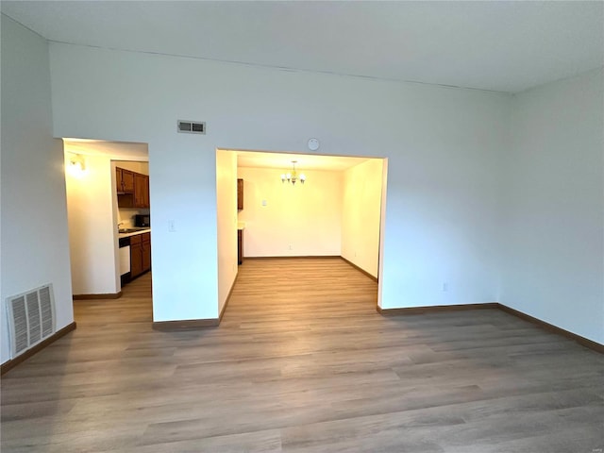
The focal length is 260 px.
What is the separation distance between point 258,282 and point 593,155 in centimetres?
496

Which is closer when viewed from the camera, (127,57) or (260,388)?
(260,388)

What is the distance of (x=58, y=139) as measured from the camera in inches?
110

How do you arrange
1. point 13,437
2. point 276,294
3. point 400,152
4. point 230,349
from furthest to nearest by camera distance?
point 276,294, point 400,152, point 230,349, point 13,437

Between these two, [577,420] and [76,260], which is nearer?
[577,420]

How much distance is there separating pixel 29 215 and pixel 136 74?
1.76 metres

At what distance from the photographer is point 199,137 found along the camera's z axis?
2.95 metres

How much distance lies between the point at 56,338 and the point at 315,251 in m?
5.74

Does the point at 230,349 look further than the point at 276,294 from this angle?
No

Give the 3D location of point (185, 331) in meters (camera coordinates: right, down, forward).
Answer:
(-1.36, 1.23, 3.04)

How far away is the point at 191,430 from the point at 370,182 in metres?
5.01

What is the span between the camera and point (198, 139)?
2953 mm

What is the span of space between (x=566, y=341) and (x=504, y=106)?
3053 mm

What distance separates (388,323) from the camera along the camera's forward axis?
3357mm

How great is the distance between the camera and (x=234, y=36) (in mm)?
2432

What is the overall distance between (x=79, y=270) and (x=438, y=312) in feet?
17.4

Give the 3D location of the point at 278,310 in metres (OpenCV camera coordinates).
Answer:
(-0.33, 1.19, 3.72)

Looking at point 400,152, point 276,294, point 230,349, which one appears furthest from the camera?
point 276,294

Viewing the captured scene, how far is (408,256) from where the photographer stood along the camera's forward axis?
11.7 feet

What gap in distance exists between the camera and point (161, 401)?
1948 mm

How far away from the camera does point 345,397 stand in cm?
201

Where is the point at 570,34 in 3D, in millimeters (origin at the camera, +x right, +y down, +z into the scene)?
(2342, -1675, 2270)

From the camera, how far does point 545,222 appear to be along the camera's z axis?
3.28 meters
